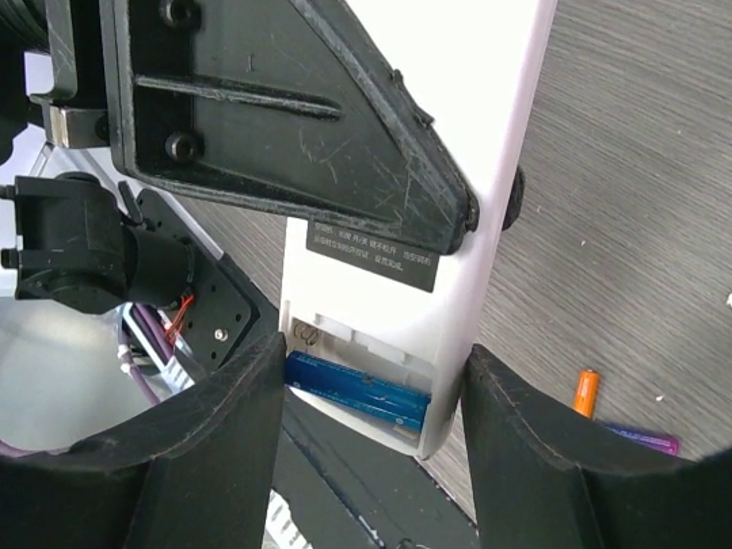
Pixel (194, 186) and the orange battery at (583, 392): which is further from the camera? The orange battery at (583, 392)
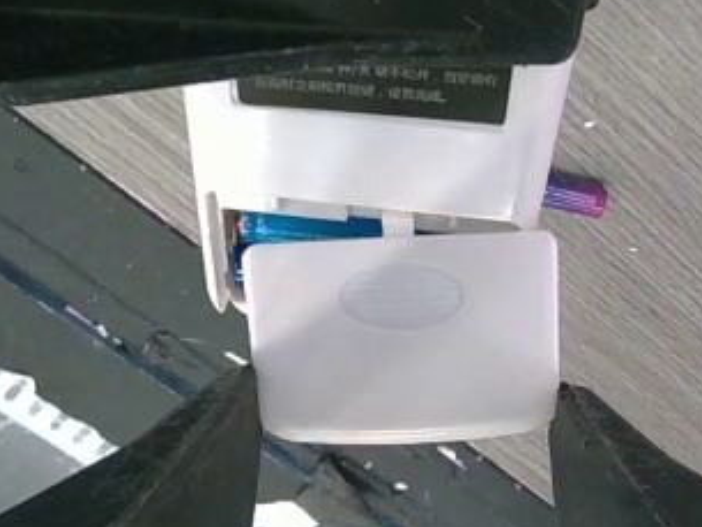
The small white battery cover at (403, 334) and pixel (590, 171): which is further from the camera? Pixel (590, 171)
